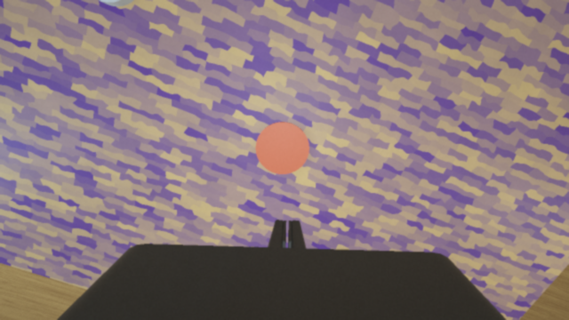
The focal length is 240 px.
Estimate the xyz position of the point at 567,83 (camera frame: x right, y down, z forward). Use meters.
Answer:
(0.458, -0.124, 0.381)

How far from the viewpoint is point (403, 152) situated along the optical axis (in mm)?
416

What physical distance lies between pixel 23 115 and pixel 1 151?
0.09 m

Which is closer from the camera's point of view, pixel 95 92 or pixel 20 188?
pixel 95 92

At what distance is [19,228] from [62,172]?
0.17m

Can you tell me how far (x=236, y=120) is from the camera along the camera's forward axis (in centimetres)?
40.2

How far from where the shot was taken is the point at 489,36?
36.4cm

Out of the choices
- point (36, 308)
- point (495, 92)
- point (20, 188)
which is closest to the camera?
point (495, 92)

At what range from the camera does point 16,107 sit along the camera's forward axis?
399 millimetres

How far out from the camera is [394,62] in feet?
1.23

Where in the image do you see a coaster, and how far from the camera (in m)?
(282, 148), 0.411 m

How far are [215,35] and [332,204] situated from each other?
13.74 inches

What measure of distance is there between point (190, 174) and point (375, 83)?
1.169 feet

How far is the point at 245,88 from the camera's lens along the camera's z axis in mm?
388

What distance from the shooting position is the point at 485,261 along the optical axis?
0.48 m

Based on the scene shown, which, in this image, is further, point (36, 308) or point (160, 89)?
point (36, 308)

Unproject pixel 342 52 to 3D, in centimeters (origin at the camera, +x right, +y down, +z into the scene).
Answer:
(9.2, -17.0, 37.1)

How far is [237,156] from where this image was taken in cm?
42.0
